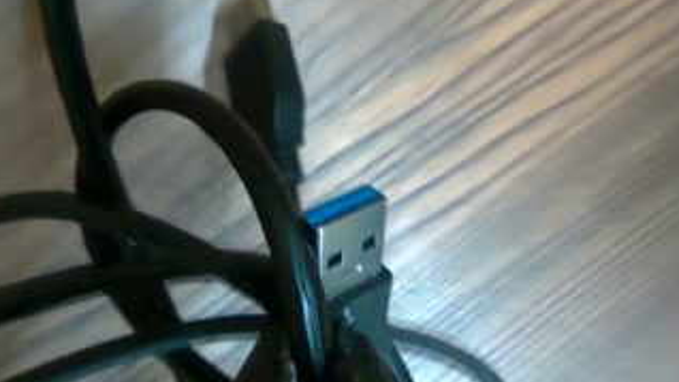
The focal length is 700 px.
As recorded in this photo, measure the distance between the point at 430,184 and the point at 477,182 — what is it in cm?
1.6

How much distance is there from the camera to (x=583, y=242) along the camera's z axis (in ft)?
0.76

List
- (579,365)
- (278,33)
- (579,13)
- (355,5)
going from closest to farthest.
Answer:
(278,33), (355,5), (579,13), (579,365)

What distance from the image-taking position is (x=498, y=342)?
0.23 m

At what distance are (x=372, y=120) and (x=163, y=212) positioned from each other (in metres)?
0.06

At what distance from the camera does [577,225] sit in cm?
22.7

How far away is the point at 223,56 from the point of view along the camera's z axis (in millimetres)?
174

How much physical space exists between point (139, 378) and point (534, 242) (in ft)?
0.41

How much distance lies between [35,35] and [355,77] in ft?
0.27

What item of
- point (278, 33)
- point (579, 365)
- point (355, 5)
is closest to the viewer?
point (278, 33)

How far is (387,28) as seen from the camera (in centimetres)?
18.7

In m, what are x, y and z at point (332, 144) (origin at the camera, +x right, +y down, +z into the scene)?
(-0.002, -0.013, 0.190)

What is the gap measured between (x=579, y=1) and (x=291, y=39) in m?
0.09

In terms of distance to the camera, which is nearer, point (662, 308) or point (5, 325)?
point (5, 325)

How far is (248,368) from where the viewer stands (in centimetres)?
8.3

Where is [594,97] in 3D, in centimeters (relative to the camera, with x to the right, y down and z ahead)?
(8.0, -3.0, 21.7)

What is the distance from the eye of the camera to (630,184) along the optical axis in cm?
23.1

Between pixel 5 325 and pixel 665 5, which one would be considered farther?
pixel 665 5

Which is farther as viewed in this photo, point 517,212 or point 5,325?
point 517,212

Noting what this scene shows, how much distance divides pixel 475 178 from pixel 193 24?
9.4cm

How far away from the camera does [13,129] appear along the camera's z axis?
0.531 ft

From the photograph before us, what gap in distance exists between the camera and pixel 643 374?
255mm

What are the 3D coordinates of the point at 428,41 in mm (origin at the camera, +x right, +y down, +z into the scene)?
(25, -42, 192)
